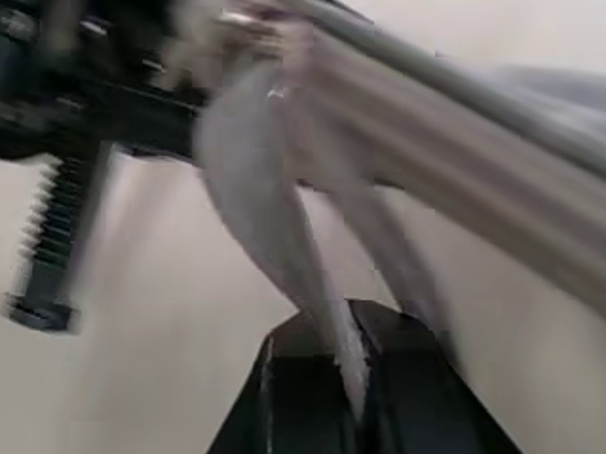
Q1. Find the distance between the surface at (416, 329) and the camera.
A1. 75 millimetres or so.

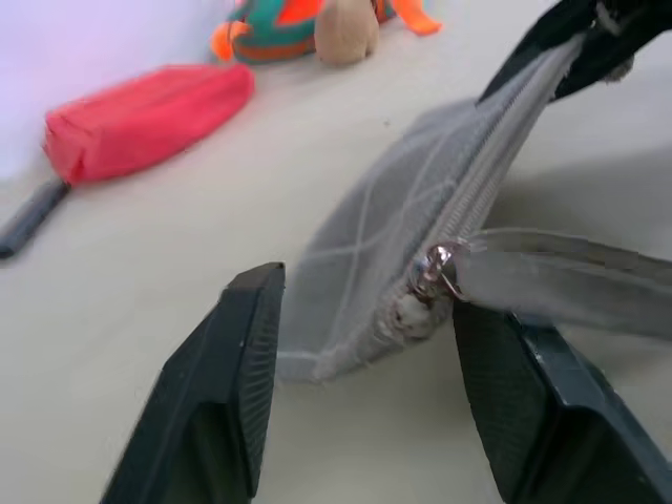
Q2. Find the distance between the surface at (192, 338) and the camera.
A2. 70 millimetres or so.

